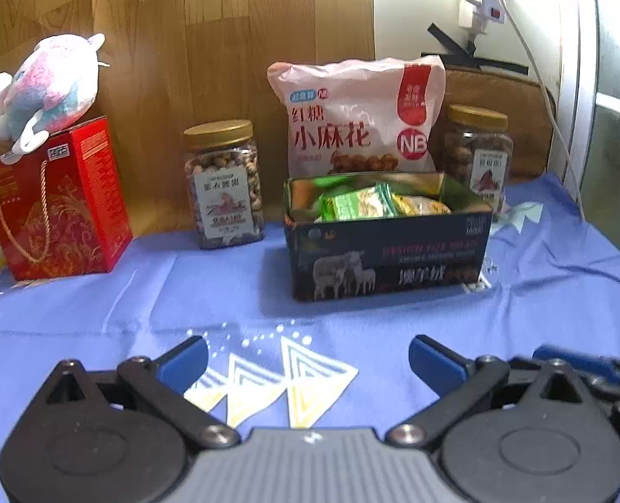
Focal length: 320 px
- Tell me the distance from the viewpoint to the wooden board seen at 201,54. I need it in cm.
- 35.9 centimetres
- Tell me the distance from the viewpoint to the red gift box seen at 59,201. I need it in cm.
- 30.4 centimetres
- Tell me the distance from the viewpoint to the dark box seen at 387,257. I need it in cm.
- 28.6 centimetres
- Tell me the distance from the viewpoint to the pink bag seen at 356,115. I need it in cm.
- 37.2 centimetres
- Tell me the distance from the viewpoint to point 437,280. I need it in cm.
- 30.5 centimetres
